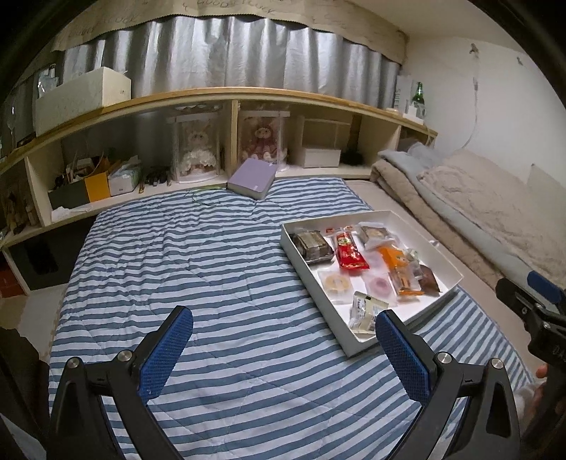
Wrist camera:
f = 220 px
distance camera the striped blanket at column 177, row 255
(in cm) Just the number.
39.7
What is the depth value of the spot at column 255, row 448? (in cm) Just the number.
17.3
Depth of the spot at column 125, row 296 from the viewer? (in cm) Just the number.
29.8
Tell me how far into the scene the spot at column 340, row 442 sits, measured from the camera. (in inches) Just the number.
7.3
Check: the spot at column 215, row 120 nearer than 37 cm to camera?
no
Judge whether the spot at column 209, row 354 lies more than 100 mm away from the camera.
yes
